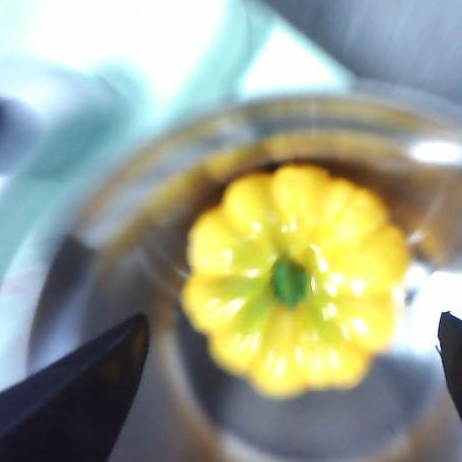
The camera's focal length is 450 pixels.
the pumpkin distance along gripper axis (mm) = 20
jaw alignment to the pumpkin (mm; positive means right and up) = [0, 5]
